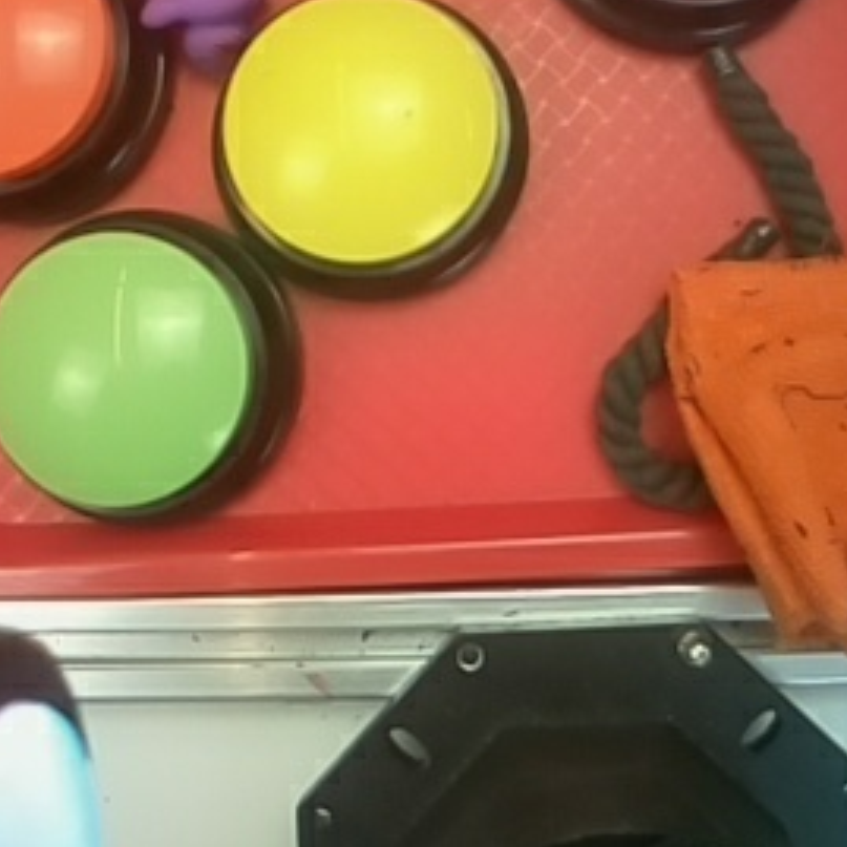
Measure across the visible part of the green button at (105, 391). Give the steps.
Real span ≈ 7.1 cm
Edge pixels: (54, 495), (178, 247)
Span in pixels = √((178 - 54)² + (495 - 247)²) = 277 px
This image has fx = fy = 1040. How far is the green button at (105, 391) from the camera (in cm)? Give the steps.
Distance = focal length × real span / span in pixels = 1040 × 7.1 / 277 = 26.7 cm
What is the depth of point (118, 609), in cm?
29.0
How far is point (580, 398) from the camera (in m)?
0.295
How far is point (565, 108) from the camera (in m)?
0.298
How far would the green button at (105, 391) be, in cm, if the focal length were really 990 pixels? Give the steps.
Distance = focal length × real span / span in pixels = 990 × 7.1 / 277 = 25.4 cm
